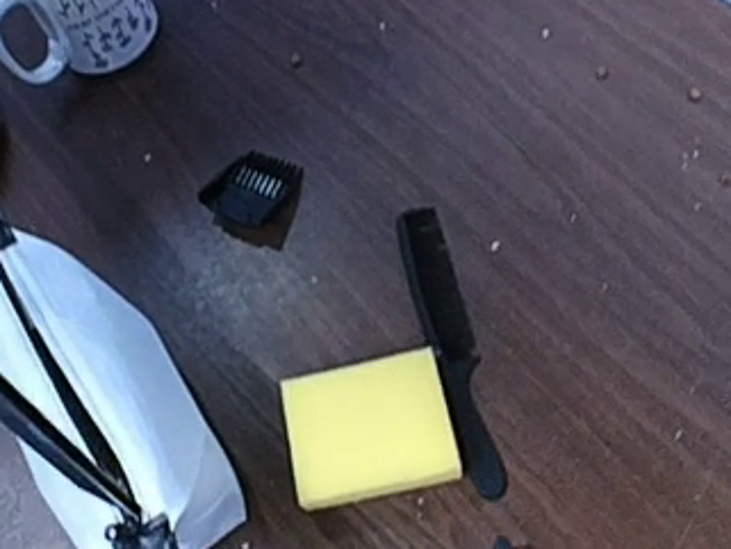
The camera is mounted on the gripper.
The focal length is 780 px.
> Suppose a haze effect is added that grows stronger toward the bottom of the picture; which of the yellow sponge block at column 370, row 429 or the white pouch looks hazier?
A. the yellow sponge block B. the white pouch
A
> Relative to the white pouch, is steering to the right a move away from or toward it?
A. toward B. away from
B
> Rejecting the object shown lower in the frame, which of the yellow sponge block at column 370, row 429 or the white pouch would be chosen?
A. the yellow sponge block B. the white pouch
B
